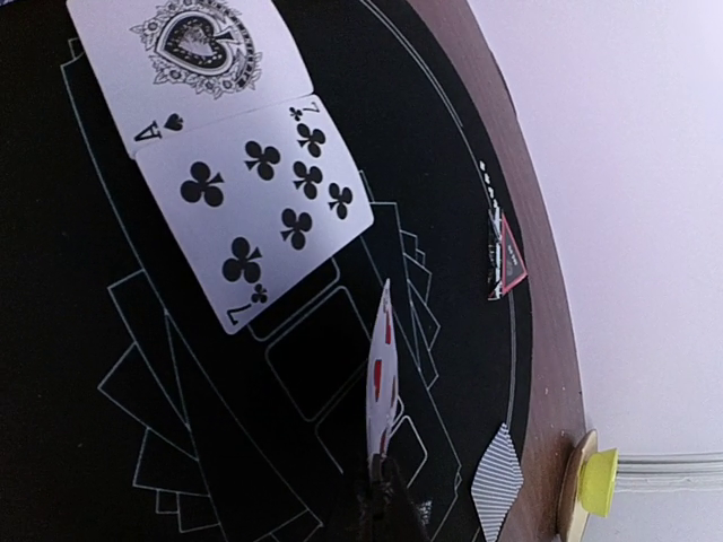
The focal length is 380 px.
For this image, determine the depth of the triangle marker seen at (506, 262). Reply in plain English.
Its depth is about 26.1 cm.
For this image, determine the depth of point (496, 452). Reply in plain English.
Its depth is about 23.9 cm.
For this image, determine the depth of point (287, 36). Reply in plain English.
Its depth is about 13.9 cm.
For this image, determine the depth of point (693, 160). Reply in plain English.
Its depth is about 30.8 cm.
